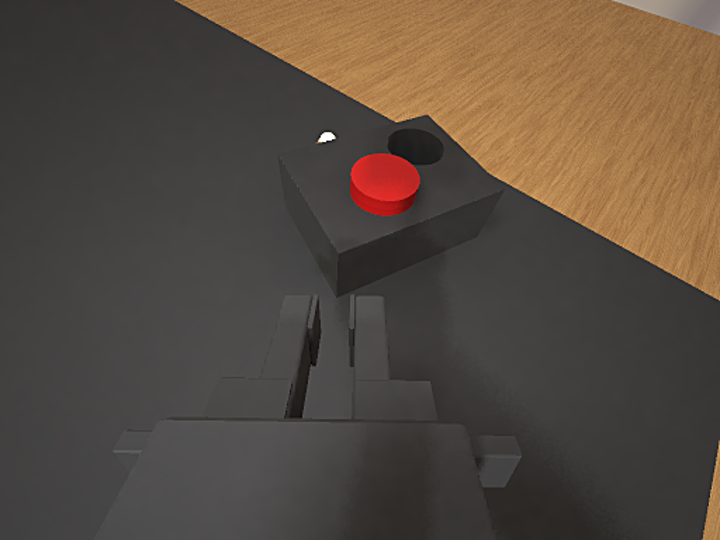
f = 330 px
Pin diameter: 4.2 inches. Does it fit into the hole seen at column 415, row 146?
nope

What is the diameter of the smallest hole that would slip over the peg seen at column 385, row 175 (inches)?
2.1

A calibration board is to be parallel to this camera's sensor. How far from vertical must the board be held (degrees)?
57

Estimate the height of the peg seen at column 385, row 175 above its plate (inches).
0.6

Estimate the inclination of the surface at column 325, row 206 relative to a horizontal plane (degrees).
0

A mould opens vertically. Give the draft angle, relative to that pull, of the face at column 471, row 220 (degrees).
0

